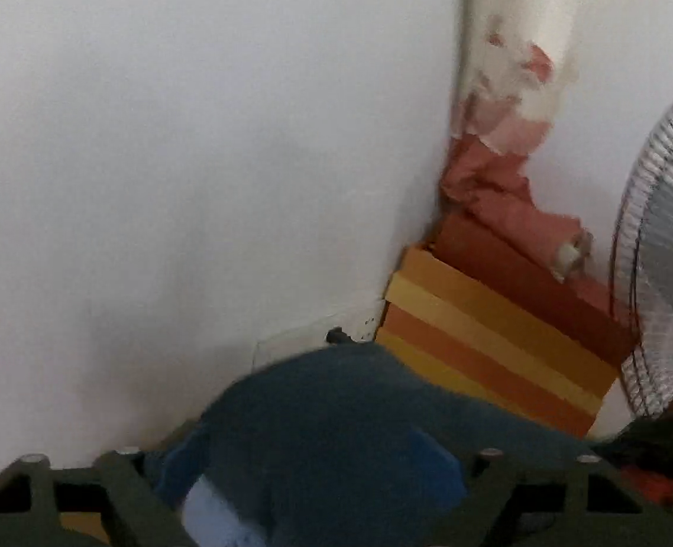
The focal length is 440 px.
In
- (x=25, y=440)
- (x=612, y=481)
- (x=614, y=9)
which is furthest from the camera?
(x=614, y=9)

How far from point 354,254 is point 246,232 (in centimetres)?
17.9

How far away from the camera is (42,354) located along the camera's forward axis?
0.333m

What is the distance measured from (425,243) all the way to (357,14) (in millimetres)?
384

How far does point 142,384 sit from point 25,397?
139mm

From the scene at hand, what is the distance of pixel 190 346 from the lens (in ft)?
1.541

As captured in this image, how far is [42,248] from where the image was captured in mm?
303

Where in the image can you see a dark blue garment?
(329,394)

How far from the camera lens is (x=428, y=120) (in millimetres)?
565

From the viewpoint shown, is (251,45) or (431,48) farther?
(431,48)

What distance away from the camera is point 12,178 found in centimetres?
25.8

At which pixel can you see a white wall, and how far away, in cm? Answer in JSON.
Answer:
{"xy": [181, 157], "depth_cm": 37.1}

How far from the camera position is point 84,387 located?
382mm

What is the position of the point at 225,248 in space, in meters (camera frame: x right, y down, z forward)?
(-0.115, -0.028, 0.452)

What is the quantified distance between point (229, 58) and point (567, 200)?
523 mm

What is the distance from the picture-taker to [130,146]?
329mm

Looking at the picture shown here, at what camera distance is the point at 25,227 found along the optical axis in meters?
0.283

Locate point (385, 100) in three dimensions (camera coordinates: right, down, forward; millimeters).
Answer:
(59, -207, 497)

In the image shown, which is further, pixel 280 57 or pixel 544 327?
pixel 544 327
